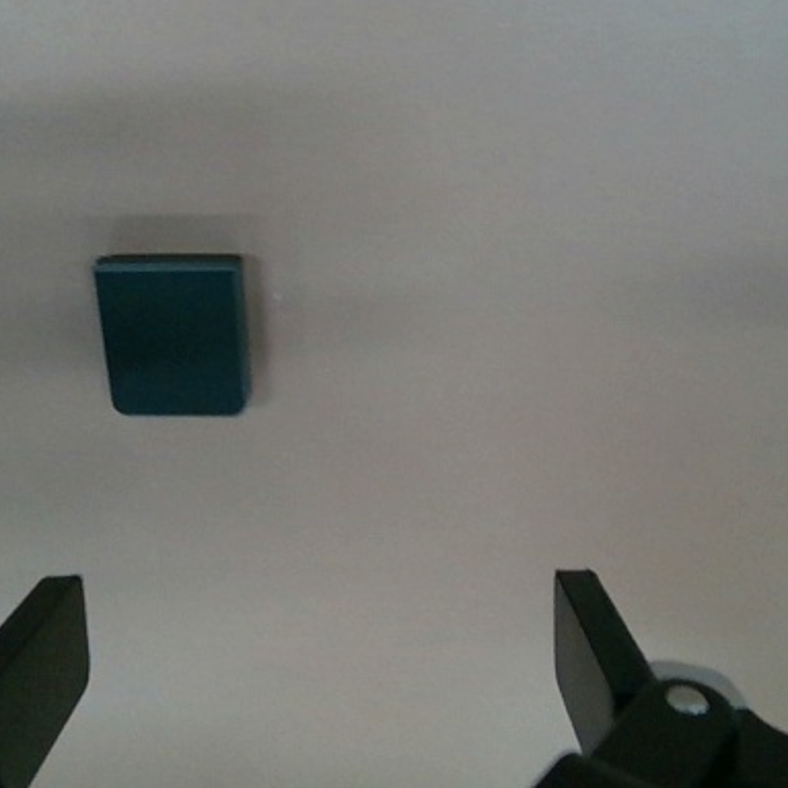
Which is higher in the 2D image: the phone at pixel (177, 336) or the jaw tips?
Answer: the phone at pixel (177, 336)
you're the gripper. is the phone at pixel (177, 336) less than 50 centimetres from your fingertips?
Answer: yep
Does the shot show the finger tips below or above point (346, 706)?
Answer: above
